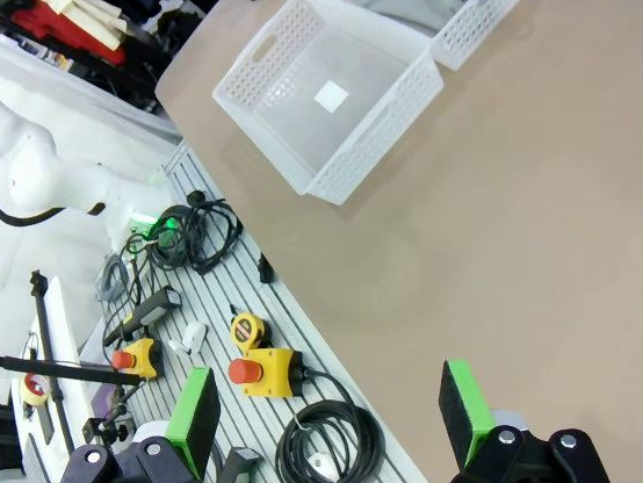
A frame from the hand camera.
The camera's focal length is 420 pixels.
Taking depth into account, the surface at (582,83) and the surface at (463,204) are 19 cm apart.
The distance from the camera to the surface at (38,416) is 94 cm.
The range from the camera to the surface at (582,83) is 36 cm.
